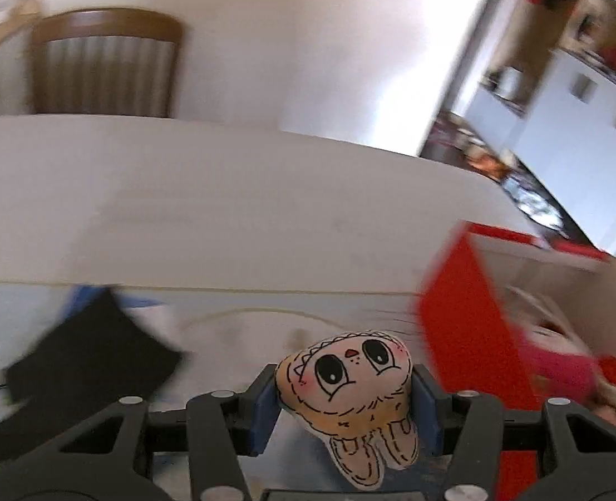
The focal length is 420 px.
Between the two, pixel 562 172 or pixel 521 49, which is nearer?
pixel 562 172

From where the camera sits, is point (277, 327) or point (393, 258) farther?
point (393, 258)

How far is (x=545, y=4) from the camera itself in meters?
2.235

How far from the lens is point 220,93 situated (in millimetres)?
1163

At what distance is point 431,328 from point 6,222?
42.5 cm

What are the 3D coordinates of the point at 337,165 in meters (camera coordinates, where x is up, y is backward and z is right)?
(0.113, -0.546, 0.038)

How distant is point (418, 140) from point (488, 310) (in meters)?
1.248

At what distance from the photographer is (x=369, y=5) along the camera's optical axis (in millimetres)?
1052

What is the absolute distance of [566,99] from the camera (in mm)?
1964

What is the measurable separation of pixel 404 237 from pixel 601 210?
1916 millimetres

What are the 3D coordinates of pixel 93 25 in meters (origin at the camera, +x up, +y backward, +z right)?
(0.581, -0.855, -0.562)

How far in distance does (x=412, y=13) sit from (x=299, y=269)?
105.8 cm

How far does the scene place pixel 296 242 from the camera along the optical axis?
0.416m

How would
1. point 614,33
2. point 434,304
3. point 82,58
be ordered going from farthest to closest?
point 614,33 > point 82,58 > point 434,304

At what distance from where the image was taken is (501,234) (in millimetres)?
329

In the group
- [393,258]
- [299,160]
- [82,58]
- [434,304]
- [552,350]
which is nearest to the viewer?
[552,350]

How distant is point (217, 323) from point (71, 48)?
1.010 metres

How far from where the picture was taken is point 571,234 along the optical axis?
6.619 ft

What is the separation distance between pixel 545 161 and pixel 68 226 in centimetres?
248.3

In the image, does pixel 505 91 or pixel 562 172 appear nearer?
pixel 562 172

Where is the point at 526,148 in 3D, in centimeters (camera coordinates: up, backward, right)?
(66.6, -231.5, 135.8)

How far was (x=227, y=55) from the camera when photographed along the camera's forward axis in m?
1.089

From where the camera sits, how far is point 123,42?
933 millimetres
